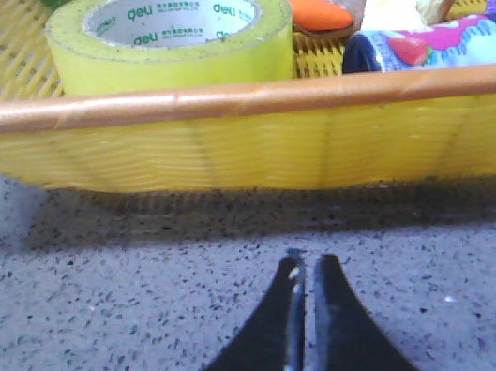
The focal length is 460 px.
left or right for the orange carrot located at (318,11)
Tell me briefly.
Hmm, right.
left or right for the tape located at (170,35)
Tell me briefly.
Hmm, left.
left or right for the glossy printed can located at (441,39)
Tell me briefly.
Hmm, right.
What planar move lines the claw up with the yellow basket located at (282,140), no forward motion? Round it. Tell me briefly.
0 inches to the left and 1 inch up, roughly.
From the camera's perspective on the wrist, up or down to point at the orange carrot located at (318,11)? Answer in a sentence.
Head up to aim at the orange carrot located at (318,11).
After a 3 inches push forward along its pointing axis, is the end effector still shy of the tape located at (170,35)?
yes
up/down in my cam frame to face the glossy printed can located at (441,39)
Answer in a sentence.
The gripper should go up.
